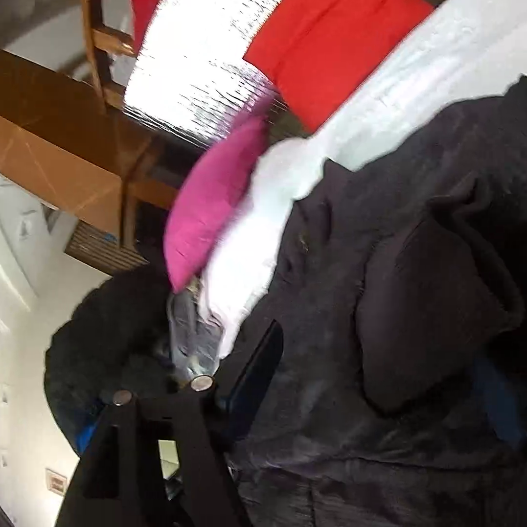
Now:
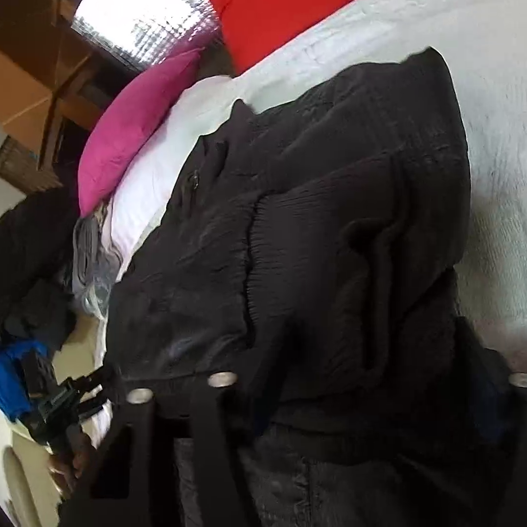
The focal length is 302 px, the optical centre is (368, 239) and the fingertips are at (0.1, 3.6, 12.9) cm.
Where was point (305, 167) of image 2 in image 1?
[432, 214]
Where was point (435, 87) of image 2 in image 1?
out of view
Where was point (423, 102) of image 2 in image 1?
out of view
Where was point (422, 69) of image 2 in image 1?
[524, 97]
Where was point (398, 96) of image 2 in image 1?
[511, 127]
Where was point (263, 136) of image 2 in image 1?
[369, 191]
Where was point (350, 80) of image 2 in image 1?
[451, 120]
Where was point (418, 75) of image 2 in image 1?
[522, 103]
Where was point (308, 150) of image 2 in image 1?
[437, 196]
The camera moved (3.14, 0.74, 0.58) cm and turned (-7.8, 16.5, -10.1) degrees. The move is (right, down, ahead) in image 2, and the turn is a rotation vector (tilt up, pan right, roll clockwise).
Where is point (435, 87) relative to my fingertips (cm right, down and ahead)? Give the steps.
In image 1: out of view, so can't triangulate
Estimated depth ≈ 13.6 cm
Right of the camera ≈ 3.4 cm
Down from the camera ≈ -7.7 cm
Offset = (right, down, depth) - fingertips = (3.4, -7.7, 13.6) - (0.1, 3.6, 12.9) = (3.3, -11.3, 0.7) cm
Between the fingers? no
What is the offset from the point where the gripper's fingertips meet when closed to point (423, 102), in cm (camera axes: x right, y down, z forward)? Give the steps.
In image 1: out of view, so can't triangulate
Estimated depth ≈ 13.6 cm
Right of the camera ≈ 2.7 cm
Down from the camera ≈ -6.7 cm
Offset = (right, down, depth) - fingertips = (2.7, -6.7, 13.6) - (0.1, 3.6, 12.9) = (2.6, -10.3, 0.7) cm
Between the fingers? no
